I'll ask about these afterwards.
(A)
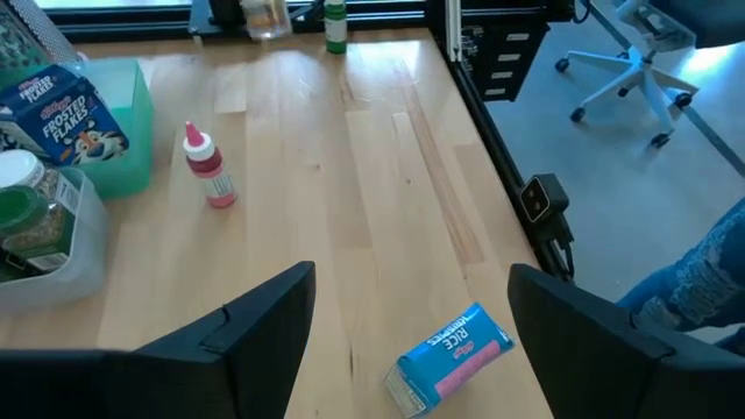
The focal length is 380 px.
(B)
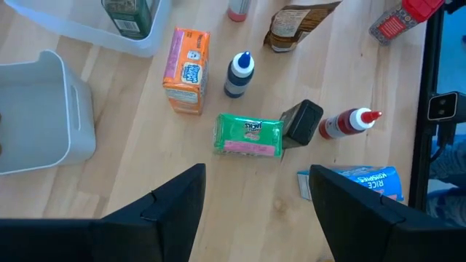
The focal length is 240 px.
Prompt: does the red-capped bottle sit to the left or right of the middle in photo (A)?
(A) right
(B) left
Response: (B)

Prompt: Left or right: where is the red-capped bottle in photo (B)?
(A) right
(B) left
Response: (A)

